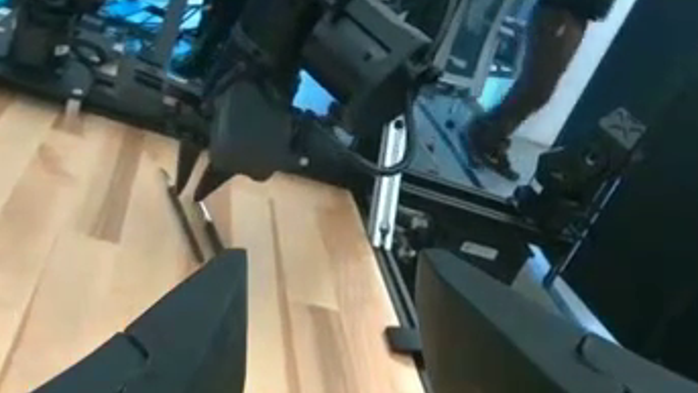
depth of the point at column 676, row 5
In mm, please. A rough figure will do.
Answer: About 2527 millimetres.
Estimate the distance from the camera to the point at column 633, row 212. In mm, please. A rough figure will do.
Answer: About 2495 millimetres.
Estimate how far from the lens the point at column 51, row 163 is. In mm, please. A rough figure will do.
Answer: About 536 millimetres.
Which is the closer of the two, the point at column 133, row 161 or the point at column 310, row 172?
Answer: The point at column 133, row 161.
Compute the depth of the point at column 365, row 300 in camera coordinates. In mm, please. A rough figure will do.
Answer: About 556 millimetres.
